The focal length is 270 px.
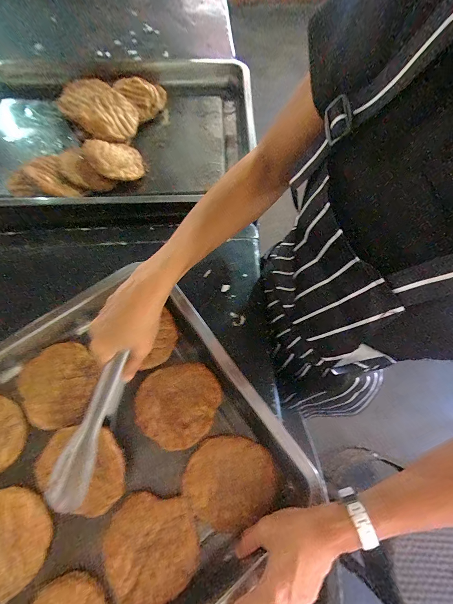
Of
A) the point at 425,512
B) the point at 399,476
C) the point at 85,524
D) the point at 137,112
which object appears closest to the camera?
the point at 425,512

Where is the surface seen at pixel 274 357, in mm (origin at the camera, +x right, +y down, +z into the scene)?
(72, 83, 406)

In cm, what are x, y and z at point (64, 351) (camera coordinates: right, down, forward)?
(-22.4, 6.8, 37.1)

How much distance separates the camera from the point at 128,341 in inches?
11.19

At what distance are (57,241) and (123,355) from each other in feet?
0.902

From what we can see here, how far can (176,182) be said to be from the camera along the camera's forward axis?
53.5 centimetres

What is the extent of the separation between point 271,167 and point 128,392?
0.335m

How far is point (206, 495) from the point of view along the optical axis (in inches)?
12.88

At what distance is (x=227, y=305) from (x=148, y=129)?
0.428 metres

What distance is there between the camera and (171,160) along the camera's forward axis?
1.822 ft

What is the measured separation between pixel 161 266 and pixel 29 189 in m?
0.397

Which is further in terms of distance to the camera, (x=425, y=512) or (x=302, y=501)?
(x=302, y=501)

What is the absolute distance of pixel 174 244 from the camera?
0.946ft

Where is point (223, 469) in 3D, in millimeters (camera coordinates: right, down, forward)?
(-4, 208, 335)

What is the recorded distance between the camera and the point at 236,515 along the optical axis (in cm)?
32.1

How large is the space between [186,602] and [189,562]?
0.033 meters

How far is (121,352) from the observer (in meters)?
0.300

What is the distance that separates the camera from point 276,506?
326mm

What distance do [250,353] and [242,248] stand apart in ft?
0.591

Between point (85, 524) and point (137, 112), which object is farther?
point (137, 112)

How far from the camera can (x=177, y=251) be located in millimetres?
283

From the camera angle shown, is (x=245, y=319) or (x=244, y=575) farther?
(x=245, y=319)

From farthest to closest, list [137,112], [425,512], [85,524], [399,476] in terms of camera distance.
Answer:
[137,112], [85,524], [399,476], [425,512]
